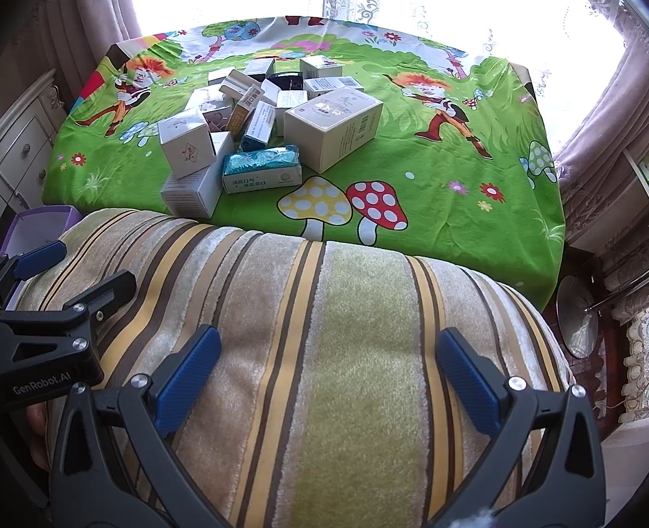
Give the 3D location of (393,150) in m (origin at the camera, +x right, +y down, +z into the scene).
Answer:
(0.076, -0.125, 0.257)

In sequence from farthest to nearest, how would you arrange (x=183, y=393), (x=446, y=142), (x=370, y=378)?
(x=446, y=142)
(x=370, y=378)
(x=183, y=393)

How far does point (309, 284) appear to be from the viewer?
0.413 ft

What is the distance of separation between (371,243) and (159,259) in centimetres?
15.8

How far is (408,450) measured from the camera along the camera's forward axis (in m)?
0.072

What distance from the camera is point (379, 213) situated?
0.220m

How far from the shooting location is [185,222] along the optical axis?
0.166 metres

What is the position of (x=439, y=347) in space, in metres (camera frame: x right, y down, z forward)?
(0.051, 0.038, 0.102)

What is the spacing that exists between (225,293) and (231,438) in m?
0.070

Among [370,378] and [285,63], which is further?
[285,63]

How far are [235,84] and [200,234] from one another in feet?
0.804

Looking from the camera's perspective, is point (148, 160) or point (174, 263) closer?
point (174, 263)

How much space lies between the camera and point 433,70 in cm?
39.5

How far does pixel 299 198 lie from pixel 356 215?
0.174 ft

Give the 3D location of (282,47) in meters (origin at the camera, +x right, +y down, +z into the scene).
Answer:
(-0.102, -0.504, 0.434)

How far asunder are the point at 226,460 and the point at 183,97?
18.68 inches

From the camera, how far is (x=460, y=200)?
0.232 m

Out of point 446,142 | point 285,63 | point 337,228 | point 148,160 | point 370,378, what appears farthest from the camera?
point 285,63

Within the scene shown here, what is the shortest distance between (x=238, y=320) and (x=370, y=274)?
7.0cm

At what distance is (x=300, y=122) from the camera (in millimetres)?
199

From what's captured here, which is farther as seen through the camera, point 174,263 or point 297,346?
point 174,263

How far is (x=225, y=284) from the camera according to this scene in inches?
4.90

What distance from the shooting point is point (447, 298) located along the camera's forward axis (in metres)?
0.123
